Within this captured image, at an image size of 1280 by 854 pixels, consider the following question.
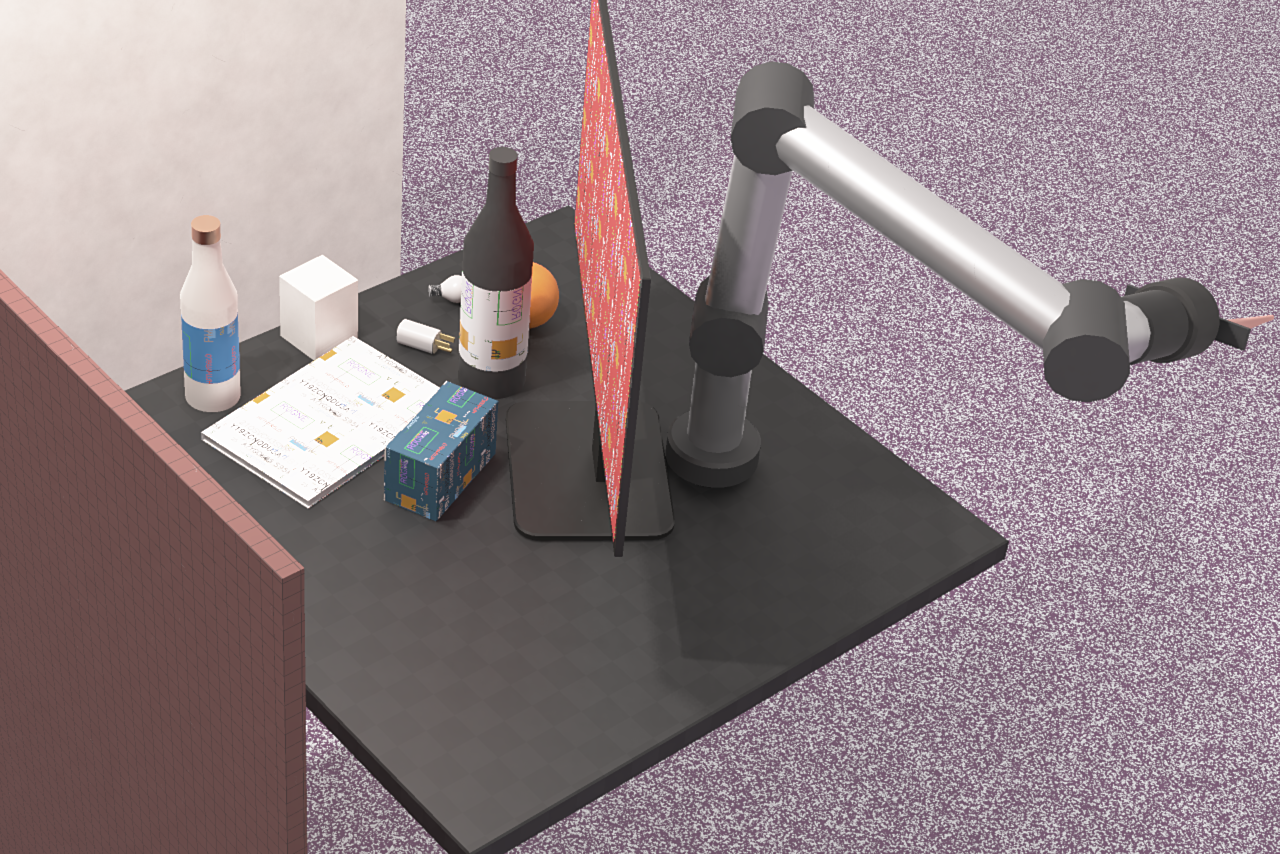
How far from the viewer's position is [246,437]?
103.98 inches

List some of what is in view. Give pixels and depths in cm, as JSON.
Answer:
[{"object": "box", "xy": [440, 450], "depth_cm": 255.2}, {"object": "charger", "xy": [422, 337], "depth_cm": 277.9}]

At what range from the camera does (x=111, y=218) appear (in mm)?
3040

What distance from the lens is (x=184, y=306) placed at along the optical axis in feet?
8.549

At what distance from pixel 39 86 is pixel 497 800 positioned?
3.570ft

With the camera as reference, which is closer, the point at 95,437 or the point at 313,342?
the point at 95,437

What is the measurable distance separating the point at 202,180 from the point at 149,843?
3.547 ft

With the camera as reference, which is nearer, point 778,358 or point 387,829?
point 387,829

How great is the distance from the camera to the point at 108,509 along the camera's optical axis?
2045mm

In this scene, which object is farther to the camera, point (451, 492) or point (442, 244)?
point (442, 244)

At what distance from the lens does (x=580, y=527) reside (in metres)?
2.576

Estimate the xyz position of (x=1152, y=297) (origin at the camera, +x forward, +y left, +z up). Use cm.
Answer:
(231.5, -48.2, 12.2)

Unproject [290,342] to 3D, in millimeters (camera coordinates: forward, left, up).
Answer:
(2786, 396, 96)

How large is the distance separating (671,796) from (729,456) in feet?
3.127

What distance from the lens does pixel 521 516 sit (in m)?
2.582

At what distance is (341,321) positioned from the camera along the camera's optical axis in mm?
2763

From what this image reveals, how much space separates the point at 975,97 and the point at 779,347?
95.6 centimetres

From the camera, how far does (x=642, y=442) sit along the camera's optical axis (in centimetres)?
268.9
